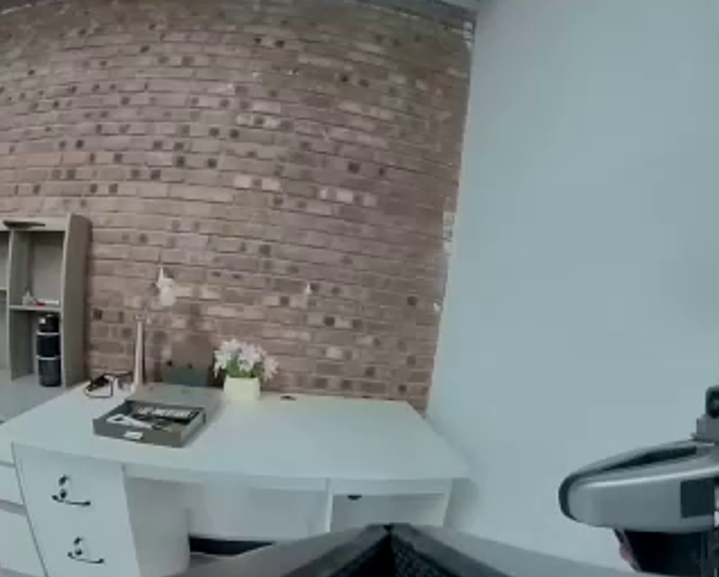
Give me the range from the camera to the spot at pixel (690, 360).
A: 434 mm
B: 722 mm
C: 1999 mm
D: 1201 mm
A
Out of the spot at pixel (301, 304) and the spot at pixel (548, 184), which is closer in?
A: the spot at pixel (301, 304)
B: the spot at pixel (548, 184)
B
For this image, determine the depth of the spot at pixel (484, 225).
A: 546 mm
B: 1170 mm
C: 2506 mm
B
What's the distance to the spot at pixel (527, 347) from the camera position?
A: 856 mm
B: 392 mm
A
